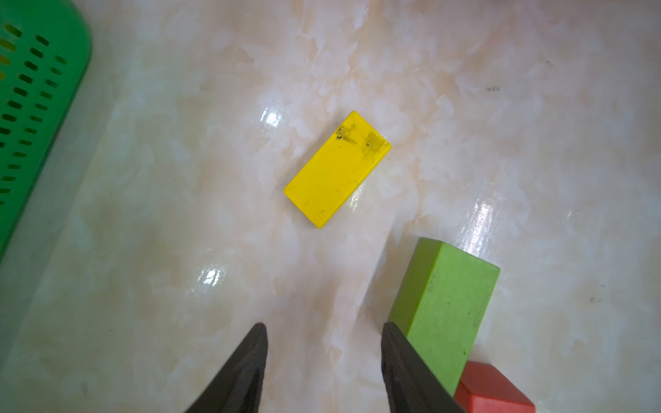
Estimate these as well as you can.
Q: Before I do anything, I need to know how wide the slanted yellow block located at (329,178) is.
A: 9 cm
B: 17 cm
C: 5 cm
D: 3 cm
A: D: 3 cm
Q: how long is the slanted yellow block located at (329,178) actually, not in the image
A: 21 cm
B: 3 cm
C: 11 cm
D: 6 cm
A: D: 6 cm
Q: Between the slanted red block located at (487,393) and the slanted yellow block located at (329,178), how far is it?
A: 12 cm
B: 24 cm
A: A: 12 cm
